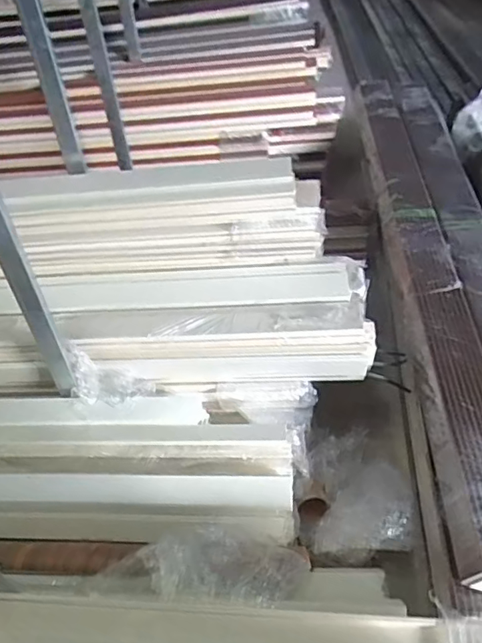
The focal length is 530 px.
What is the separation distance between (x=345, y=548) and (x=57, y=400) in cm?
76.8

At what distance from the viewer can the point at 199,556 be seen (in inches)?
40.87

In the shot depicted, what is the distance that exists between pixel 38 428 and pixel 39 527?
23.2 centimetres

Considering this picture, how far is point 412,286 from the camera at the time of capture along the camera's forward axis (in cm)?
143.0

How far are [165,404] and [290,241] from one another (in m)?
0.544

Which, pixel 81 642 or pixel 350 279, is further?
pixel 350 279

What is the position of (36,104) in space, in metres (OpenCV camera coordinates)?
(-0.814, -0.850, 2.148)

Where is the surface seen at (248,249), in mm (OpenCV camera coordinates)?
(16, -188, 1440)

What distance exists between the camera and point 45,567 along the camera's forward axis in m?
1.109

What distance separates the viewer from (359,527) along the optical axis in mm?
1169

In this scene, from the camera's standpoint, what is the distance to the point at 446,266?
1.517m

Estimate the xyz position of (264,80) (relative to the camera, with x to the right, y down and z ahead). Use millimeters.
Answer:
(85, -904, 2112)

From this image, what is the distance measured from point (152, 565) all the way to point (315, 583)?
337mm

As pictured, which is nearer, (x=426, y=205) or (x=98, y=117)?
(x=426, y=205)

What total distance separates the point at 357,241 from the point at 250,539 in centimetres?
129.8

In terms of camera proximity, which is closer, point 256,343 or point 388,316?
point 256,343

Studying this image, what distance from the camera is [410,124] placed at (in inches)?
83.63

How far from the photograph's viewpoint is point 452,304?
4.563ft

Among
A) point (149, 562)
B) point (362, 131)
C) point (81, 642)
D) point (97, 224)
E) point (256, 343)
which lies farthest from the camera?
point (362, 131)

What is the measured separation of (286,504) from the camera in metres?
1.096

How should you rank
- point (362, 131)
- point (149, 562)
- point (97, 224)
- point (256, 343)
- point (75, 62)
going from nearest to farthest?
1. point (149, 562)
2. point (256, 343)
3. point (97, 224)
4. point (75, 62)
5. point (362, 131)

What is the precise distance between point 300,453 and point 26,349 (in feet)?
2.390

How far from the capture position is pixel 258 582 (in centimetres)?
101.0
